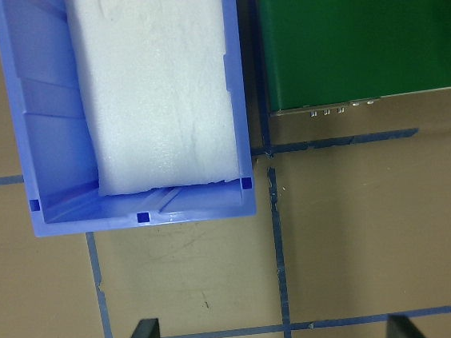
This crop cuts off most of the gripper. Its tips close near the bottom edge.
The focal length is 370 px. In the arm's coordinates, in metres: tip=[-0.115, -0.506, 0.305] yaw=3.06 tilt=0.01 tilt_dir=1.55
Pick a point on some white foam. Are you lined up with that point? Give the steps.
White foam: pixel (149, 55)
Spot straight below the gripper: (252, 208)
Error right in the image ≈ -0.108 m
Error up in the image ≈ 0.176 m
Image right, in the arm's axes = (cos(yaw), sin(yaw)) = (cos(3.06), sin(3.06)) = (-0.997, 0.082)
Image up, in the arm's axes = (-sin(yaw), cos(yaw)) = (-0.082, -0.997)
Move = error right × image right + error up × image up = -0.108 × (-0.997, 0.082) + 0.176 × (-0.082, -0.997) = (0.093, -0.184) m
Goal = tip + move = (-0.115, -0.506) + (0.093, -0.184) = (-0.022, -0.690) m
Distance to move = √(0.093² + (-0.184)²) = 0.206 m
Lined up (within 0.02 m)? 0.206 ≥ 0.02, so no
